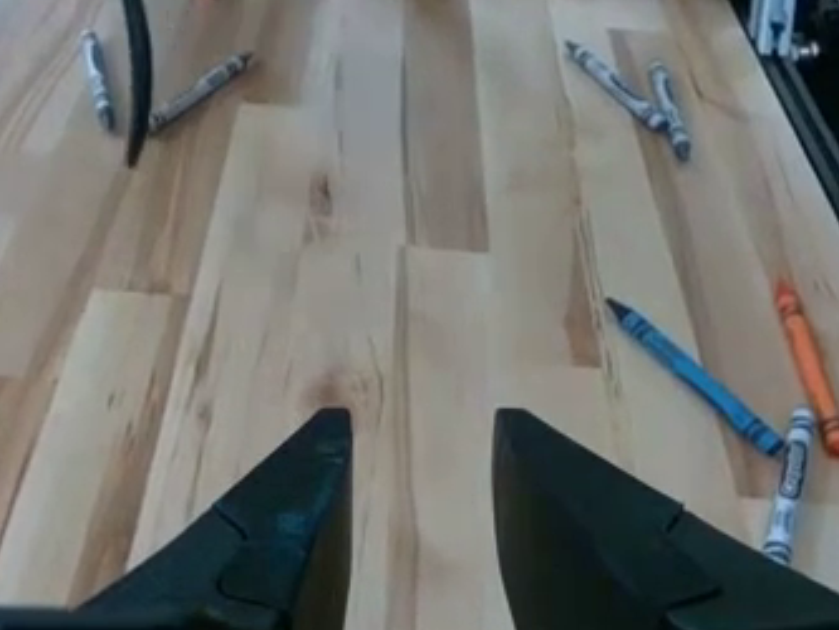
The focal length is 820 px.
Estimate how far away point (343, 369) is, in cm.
33.6
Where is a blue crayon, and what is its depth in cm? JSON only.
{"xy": [749, 427], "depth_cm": 32.2}
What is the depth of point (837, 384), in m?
0.346
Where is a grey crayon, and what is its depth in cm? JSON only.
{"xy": [235, 64], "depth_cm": 46.5}
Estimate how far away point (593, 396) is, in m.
0.334
